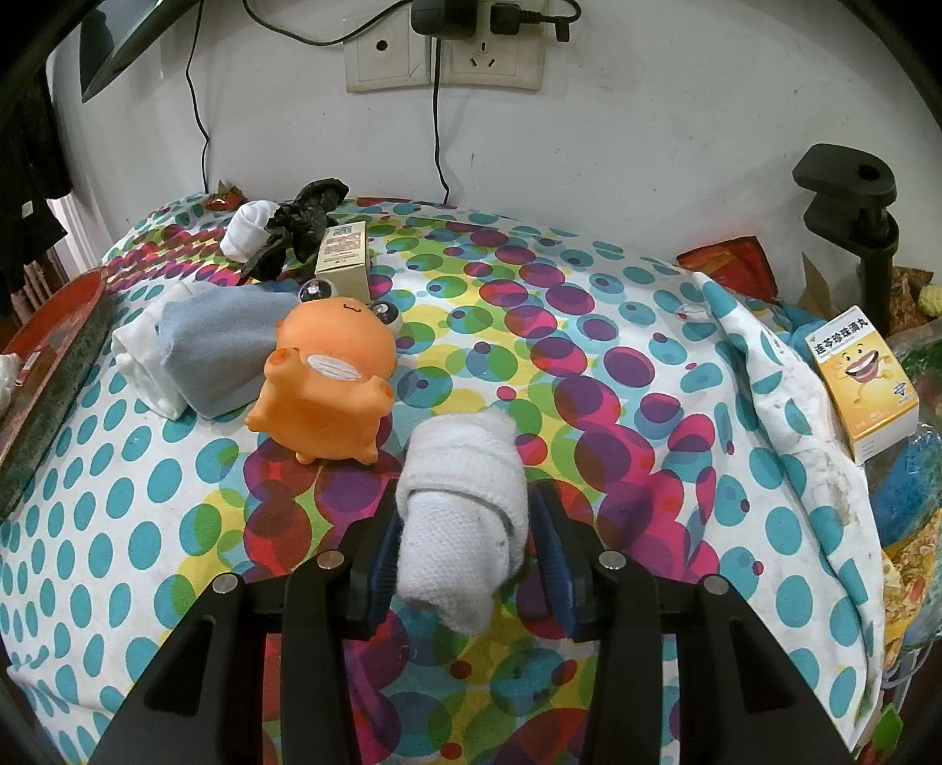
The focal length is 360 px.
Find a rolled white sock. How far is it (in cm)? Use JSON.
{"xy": [460, 512], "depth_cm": 8.0}
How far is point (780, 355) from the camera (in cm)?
13.2
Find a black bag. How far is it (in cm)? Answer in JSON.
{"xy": [307, 218], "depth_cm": 18.2}
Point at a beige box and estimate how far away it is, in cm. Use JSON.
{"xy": [345, 256], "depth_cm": 18.1}
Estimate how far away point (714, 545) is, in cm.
11.1
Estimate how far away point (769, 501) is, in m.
0.121
